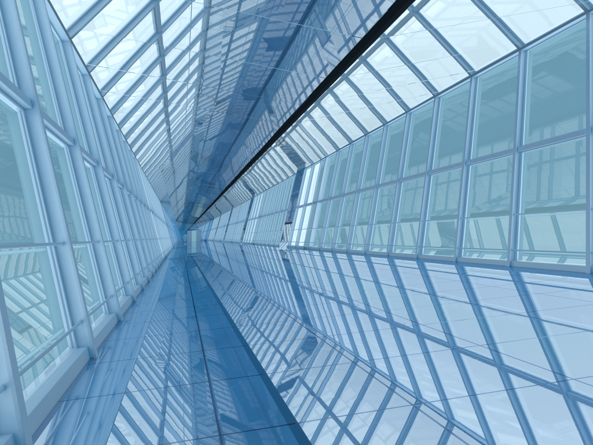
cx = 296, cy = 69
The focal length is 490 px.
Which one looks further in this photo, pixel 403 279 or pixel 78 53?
pixel 78 53

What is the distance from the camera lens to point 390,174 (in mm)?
36168

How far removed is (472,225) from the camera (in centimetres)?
3657

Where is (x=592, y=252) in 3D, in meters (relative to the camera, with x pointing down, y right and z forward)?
(2.84, 4.61, 7.64)

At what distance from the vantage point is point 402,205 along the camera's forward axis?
3464 centimetres

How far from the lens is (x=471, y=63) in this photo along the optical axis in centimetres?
1118

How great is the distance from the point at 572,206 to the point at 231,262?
36.3 m

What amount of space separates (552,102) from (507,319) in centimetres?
4673

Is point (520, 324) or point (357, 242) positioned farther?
point (357, 242)

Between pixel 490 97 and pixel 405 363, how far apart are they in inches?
1730

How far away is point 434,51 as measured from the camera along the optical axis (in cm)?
907

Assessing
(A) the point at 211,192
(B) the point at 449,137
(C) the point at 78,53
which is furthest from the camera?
(B) the point at 449,137

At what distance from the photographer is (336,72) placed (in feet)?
30.5

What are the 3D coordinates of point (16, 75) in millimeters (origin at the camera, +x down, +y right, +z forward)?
(58, -2698, 4725)

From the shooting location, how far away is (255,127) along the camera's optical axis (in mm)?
13615

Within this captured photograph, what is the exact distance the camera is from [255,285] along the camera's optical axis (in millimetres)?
8910

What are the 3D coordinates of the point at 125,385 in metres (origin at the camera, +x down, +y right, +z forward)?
(2.12, -1.15, 3.29)

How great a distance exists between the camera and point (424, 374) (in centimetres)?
311

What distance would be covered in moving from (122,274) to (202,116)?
562cm

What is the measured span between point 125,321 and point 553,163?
44801mm

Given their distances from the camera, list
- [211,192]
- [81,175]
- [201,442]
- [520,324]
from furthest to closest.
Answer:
[211,192], [81,175], [520,324], [201,442]

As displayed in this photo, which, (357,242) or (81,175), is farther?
(357,242)

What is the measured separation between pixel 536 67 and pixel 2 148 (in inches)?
1743
